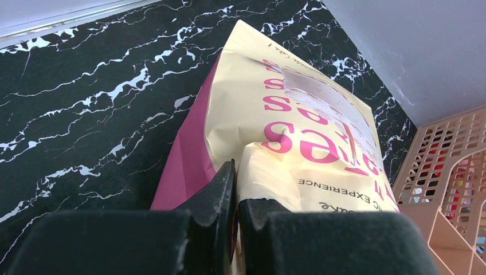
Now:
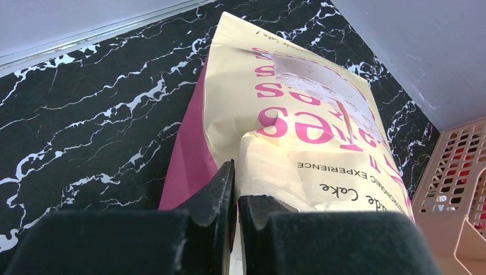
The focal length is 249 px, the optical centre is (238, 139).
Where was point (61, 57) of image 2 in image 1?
[34, 40]
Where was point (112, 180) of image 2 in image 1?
[91, 172]
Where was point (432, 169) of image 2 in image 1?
[409, 163]
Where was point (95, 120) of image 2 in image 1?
[73, 108]
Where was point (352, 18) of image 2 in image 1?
[337, 13]
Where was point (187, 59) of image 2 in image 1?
[171, 48]
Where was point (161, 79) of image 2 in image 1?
[145, 67]
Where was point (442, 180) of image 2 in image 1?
[418, 173]
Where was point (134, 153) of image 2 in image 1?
[116, 144]
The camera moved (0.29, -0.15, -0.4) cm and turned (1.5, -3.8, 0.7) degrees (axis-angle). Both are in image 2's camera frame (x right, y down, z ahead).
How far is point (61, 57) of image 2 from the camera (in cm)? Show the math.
In image 1: (34, 40)
Lens distortion: small
Without the rotation = (34, 40) rotated by (-1.5, 3.8, -0.7) degrees = (61, 54)
Parallax in y = 54 - 57 = -3 px, too small to triangulate
Depth ≈ 30.2 cm
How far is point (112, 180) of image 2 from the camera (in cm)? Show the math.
In image 1: (91, 172)
Lens distortion: small
Without the rotation = (91, 172) rotated by (-1.5, 3.8, -0.7) degrees = (112, 179)
Parallax in y = 179 - 180 = -1 px, too small to triangulate
Depth ≈ 27.7 cm
